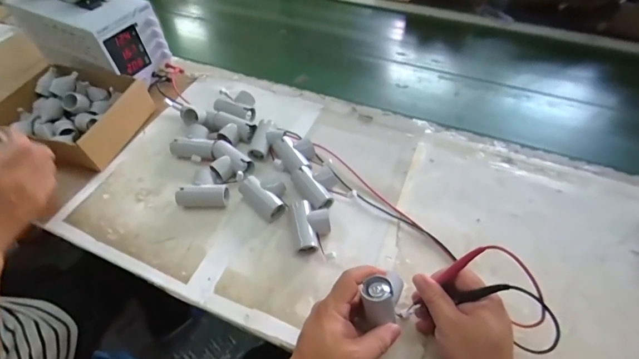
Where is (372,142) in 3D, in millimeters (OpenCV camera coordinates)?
(92, -65, 585)

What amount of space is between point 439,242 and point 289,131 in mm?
311

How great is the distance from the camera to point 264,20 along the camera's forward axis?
4.253ft

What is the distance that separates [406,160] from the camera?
22.54 inches

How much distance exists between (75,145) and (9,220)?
187 millimetres

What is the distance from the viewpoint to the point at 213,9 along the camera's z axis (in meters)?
1.306

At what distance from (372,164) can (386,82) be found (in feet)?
1.032

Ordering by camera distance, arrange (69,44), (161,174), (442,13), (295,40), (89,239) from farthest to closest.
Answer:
(295,40) > (442,13) > (69,44) > (161,174) > (89,239)

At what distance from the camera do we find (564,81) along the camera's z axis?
681 millimetres

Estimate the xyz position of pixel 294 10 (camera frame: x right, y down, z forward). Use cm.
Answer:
(-9.0, -60.4, 119.0)

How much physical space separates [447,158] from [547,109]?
0.255 m

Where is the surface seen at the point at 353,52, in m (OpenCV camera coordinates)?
(0.114, -0.422, 1.109)

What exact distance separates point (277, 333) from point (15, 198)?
33.9 cm

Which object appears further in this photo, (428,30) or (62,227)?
(428,30)

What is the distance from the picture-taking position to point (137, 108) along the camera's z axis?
0.621 meters

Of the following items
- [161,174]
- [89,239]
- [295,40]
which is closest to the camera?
[89,239]

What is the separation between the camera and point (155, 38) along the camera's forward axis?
2.157ft

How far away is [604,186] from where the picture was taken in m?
0.522

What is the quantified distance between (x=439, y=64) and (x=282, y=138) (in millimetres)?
432

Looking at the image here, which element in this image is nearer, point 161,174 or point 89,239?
point 89,239

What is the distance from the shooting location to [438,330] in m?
0.345

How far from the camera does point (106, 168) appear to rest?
57.4cm
